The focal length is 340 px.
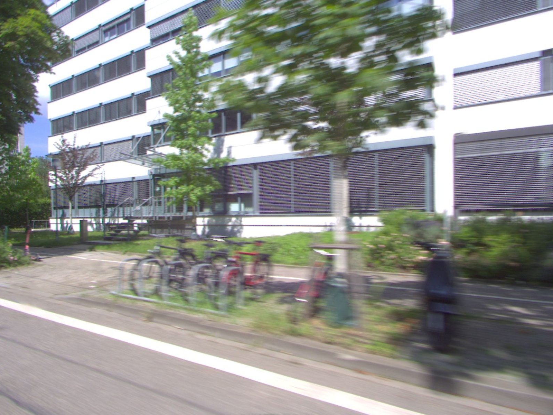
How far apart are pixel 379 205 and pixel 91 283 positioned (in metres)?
11.2

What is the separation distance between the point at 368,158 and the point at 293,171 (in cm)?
360

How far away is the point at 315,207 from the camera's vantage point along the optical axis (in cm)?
1611

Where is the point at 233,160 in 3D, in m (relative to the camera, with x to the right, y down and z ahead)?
(-2.11, -2.23, 16.61)

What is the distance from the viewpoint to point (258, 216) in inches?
694

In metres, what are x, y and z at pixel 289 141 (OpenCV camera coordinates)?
(0.20, -0.97, 5.19)

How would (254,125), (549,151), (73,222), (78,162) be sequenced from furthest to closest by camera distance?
(73,222), (78,162), (549,151), (254,125)

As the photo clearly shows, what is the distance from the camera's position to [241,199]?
1872 cm

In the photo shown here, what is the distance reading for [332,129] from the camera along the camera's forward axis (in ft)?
16.3

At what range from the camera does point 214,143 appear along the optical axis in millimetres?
19053

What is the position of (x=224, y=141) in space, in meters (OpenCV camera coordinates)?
(-2.85, -3.47, 18.69)

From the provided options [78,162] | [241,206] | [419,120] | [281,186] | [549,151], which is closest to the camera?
[419,120]

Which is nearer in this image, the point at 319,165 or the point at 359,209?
the point at 359,209

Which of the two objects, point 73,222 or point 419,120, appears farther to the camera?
point 73,222

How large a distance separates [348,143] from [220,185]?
516 inches

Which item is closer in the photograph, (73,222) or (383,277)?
(383,277)

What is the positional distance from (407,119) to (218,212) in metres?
15.3

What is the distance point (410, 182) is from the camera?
549 inches

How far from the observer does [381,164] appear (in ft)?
48.4

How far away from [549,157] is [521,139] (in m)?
1.14

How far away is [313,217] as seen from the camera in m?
16.1

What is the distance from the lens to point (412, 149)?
45.6 feet

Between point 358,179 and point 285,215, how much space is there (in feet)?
12.8
